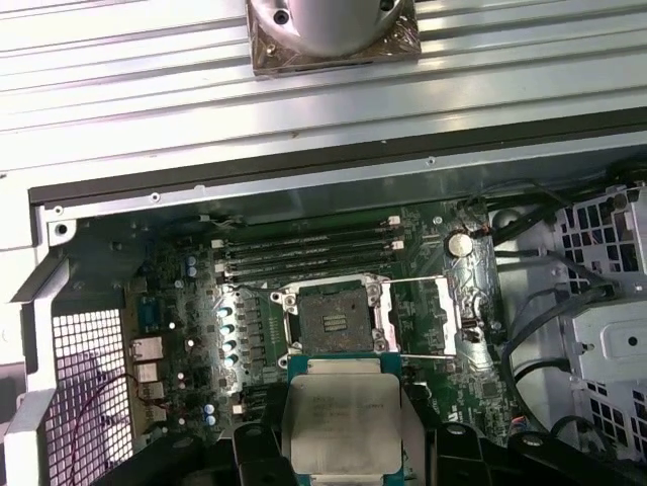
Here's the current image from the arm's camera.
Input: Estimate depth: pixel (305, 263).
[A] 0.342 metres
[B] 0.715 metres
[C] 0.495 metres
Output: A
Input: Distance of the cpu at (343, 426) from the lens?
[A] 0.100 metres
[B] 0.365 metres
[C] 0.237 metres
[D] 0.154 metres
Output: D
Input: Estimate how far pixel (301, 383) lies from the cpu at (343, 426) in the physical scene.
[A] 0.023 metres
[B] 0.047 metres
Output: A
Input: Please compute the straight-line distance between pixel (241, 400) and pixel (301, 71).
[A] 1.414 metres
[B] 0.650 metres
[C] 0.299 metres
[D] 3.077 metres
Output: C
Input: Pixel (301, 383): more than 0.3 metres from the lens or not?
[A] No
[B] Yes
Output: A
